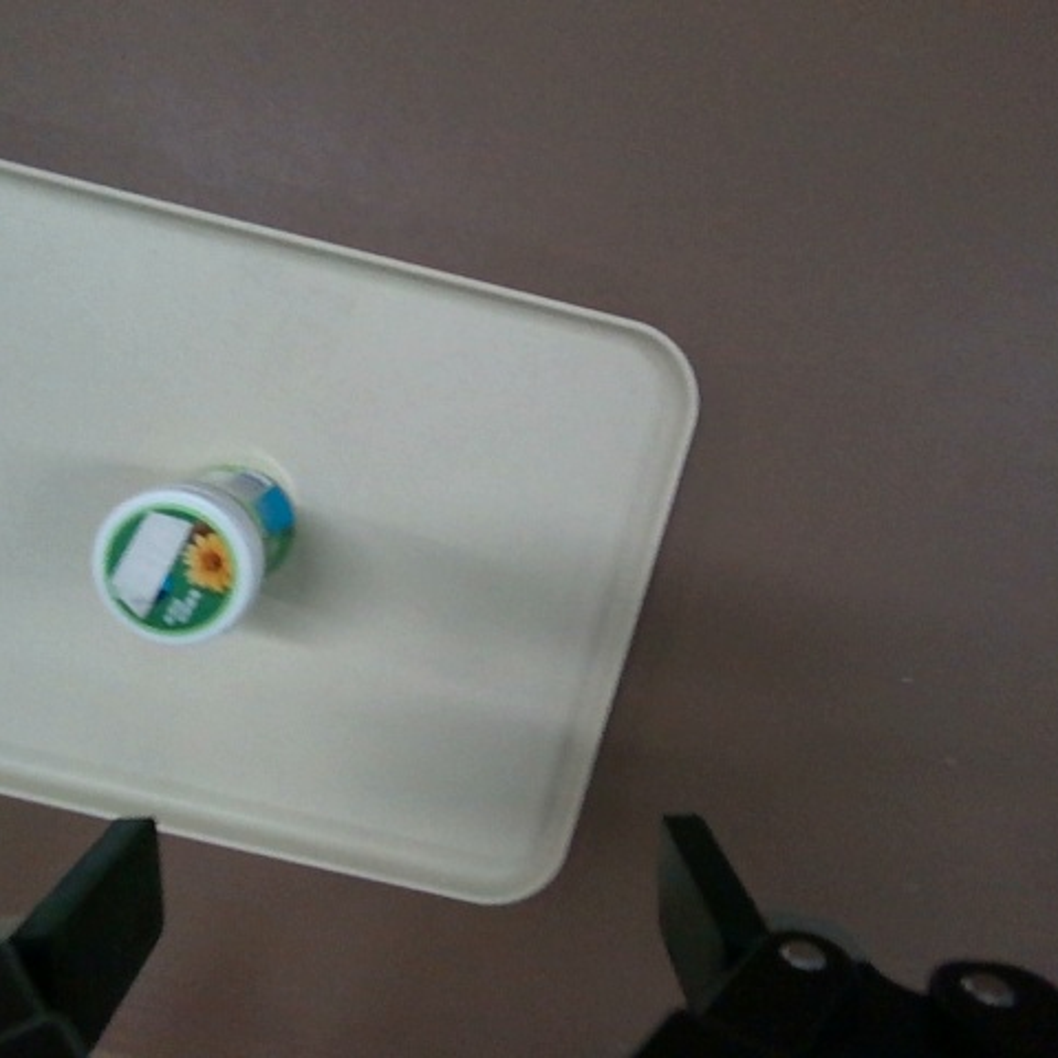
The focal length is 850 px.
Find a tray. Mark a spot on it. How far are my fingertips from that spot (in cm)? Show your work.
Where the fingertips would meet: at (413, 822), depth ≈ 15.5 cm
Tray: at (3, 347), depth ≈ 35.2 cm
Forward = object depth - fingertip depth = 35.2 - 15.5 = 19.7 cm
Right of the fingertips ≈ -18.3 cm
Down from the fingertips ≈ -13.0 cm
Total distance = √(forward² + right² + down²) = √(19.7² + (-18.3)² + (-13.0)²) = 29.9 cm
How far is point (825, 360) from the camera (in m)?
0.354
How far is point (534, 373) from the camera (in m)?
0.354
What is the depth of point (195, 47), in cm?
33.0
